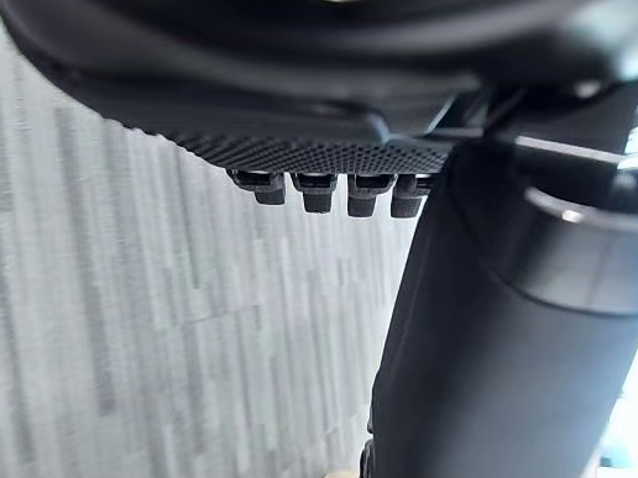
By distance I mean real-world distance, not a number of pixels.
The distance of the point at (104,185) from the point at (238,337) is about 44.4 centimetres.
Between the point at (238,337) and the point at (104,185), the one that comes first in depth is the point at (104,185).
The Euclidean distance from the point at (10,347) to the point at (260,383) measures 54.1 centimetres.
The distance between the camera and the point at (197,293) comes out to 84.9 centimetres.
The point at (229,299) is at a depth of 91.5 centimetres.
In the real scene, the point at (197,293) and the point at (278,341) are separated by 29.3 centimetres, point to point.
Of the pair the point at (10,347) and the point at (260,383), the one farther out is the point at (260,383).
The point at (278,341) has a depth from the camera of 102.8 centimetres.
